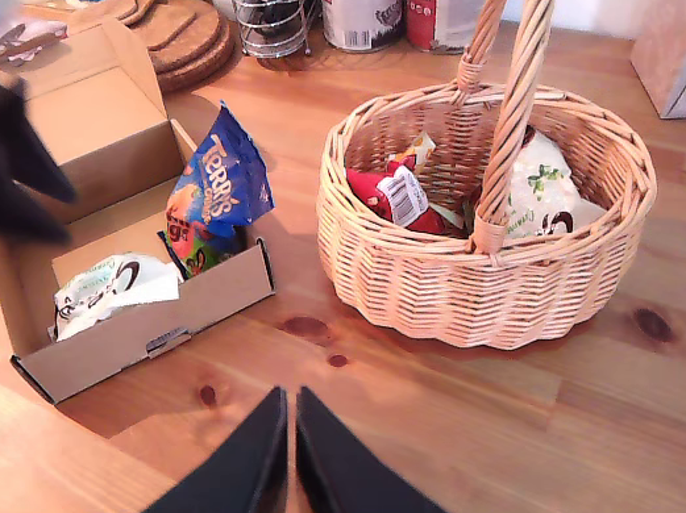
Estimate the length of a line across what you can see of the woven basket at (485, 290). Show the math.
Real size ~ 20.5 cm
Edge pixels: (410, 92), (612, 294)
Size in the image = sqrt((612 - 410)**2 + (294 - 92)**2) = 286 px
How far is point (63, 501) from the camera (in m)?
0.41
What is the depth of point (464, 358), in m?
0.44
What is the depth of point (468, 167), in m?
0.50
